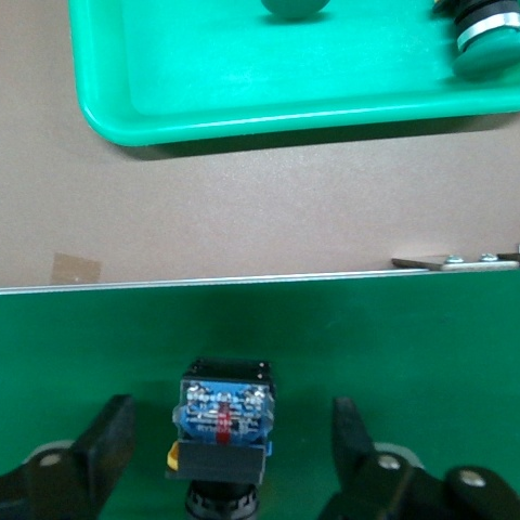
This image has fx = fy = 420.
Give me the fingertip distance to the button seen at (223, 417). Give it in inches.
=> 1 in
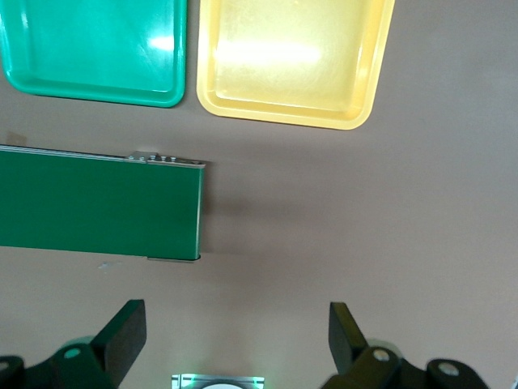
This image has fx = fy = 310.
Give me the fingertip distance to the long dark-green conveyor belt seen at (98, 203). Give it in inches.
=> 15 in
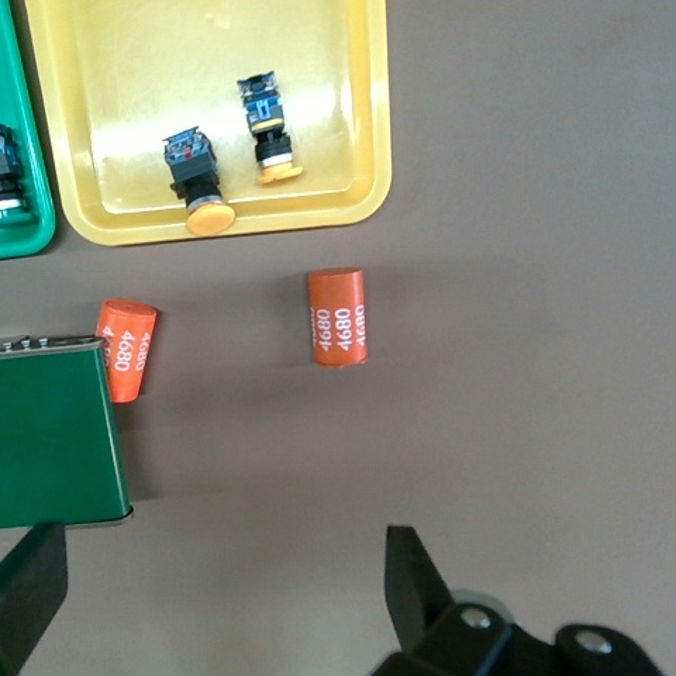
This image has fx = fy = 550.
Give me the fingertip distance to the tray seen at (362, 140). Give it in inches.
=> 14 in
